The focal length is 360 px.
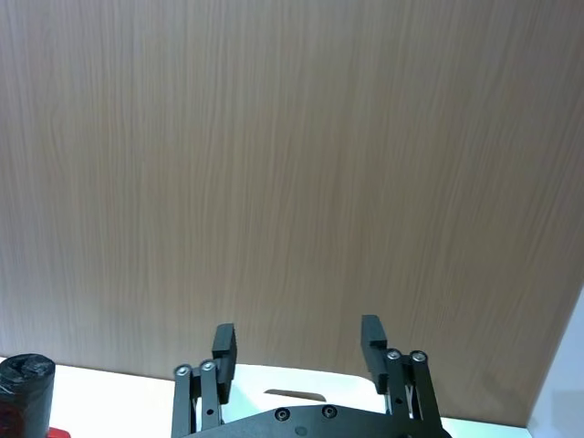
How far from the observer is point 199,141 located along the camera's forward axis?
433mm

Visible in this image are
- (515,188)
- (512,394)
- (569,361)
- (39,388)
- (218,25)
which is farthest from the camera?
(512,394)

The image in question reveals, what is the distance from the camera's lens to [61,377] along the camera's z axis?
1.704 ft

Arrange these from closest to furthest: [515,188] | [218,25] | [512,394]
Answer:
[218,25]
[515,188]
[512,394]

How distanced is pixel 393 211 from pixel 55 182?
1.421 ft

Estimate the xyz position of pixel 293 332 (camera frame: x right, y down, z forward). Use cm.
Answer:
(0.4, 15.9, 50.4)

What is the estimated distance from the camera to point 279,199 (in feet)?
1.467

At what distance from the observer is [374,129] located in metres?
0.413

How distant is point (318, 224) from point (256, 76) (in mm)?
189

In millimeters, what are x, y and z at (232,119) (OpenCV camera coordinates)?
(-68, -118, 422)

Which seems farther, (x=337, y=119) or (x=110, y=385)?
(x=110, y=385)

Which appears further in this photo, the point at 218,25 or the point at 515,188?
the point at 515,188

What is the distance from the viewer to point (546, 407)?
1.594ft

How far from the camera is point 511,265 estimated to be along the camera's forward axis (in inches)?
17.75

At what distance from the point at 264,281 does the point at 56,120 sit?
32.8 cm

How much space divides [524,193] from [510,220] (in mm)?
35

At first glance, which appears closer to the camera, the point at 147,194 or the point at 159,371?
the point at 147,194

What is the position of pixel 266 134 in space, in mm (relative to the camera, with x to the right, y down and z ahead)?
(-28, -100, 424)

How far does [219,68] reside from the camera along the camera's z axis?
406mm

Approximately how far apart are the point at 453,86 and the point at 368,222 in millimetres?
180

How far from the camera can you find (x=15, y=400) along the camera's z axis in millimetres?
301

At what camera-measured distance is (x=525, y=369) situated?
495 mm

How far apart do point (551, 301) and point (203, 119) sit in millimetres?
497
